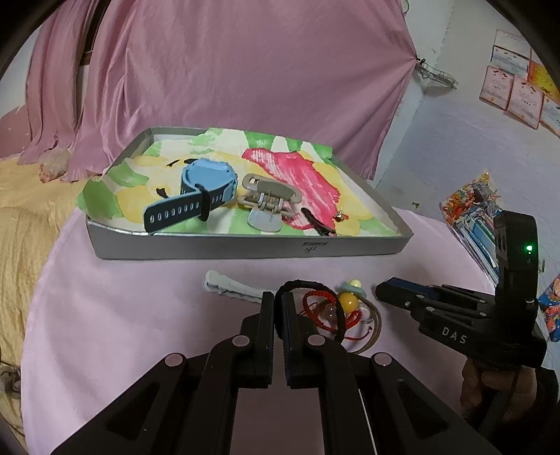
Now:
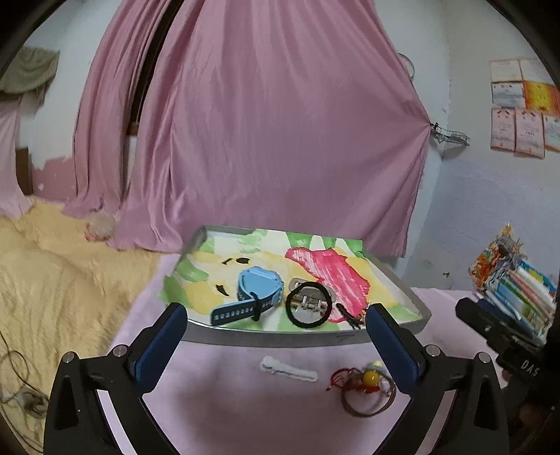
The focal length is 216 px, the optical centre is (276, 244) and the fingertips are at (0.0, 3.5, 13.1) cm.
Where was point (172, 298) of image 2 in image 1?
[94, 205]
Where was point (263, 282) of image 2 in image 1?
[212, 174]
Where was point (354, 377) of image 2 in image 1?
[327, 300]
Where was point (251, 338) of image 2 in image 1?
[195, 246]
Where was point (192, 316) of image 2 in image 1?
[122, 225]
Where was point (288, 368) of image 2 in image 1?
[240, 287]
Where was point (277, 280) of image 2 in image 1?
[229, 172]
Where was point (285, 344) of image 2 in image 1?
[237, 253]
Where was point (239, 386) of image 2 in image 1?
[176, 313]
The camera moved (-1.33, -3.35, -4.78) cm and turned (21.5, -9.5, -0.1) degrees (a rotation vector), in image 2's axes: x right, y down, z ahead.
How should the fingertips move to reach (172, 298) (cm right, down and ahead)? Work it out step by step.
In image 1: (94, 205)
Lens distortion: too large to triangulate
Estimated depth ≈ 18.7 cm
Right of the camera ≈ -10.2 cm
Down from the camera ≈ 5.3 cm
Offset = (right, down, depth) - fingertips = (-10.2, 5.3, 18.7) - (0.0, 3.5, 13.1) = (-10.2, 1.8, 5.6) cm
Between the fingers? no
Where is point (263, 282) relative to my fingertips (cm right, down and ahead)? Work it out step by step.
In image 1: (212, 174)
Lens distortion: too large to triangulate
Estimated depth ≈ 25.1 cm
Right of the camera = (x - centre x) · depth / focal length = (263 - 276) · 25.1 / 216 = -1.5 cm
Down from the camera = (y - centre y) · depth / focal length = (282 - 244) · 25.1 / 216 = 4.4 cm
Offset = (right, down, depth) - fingertips = (-1.5, 4.4, 25.1) - (0.0, 3.5, 13.1) = (-1.5, 0.9, 12.0) cm
Between the fingers? no
